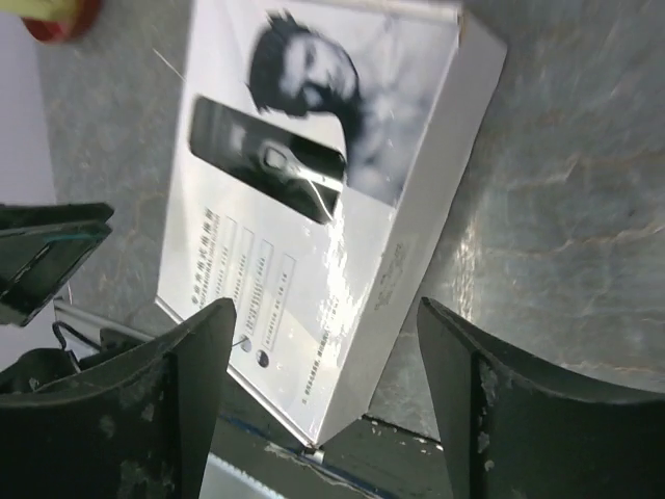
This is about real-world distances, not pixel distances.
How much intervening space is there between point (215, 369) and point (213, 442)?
38.5 centimetres

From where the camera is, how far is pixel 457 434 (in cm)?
10.6

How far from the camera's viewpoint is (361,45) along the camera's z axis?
0.680ft

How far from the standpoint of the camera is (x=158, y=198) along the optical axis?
0.465 meters

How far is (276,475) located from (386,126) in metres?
0.347

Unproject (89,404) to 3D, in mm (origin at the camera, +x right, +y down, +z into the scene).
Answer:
(-37, 24, 62)

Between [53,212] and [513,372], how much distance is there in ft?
1.187

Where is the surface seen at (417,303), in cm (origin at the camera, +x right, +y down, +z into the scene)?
(5.9, 3.6, 27.9)

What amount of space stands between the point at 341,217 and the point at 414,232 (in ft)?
0.138

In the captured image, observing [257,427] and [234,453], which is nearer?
[257,427]

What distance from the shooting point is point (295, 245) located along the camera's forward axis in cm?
25.7

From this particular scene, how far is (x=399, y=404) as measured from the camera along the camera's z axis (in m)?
0.299

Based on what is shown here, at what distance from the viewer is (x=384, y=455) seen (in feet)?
1.025

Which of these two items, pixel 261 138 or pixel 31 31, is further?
pixel 31 31

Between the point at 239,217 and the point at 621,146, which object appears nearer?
the point at 621,146

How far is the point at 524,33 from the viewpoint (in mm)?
215

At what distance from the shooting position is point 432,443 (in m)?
0.285
